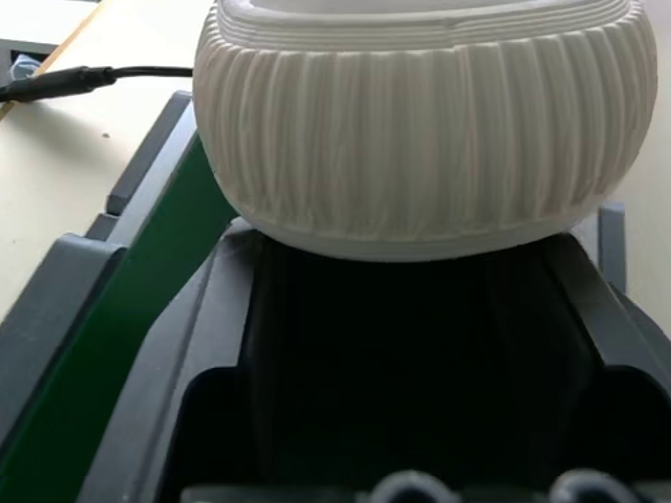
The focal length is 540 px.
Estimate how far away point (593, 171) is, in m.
0.065
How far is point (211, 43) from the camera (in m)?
0.073
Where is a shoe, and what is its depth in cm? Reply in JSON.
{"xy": [426, 73], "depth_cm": 5.9}
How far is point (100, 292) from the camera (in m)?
0.097
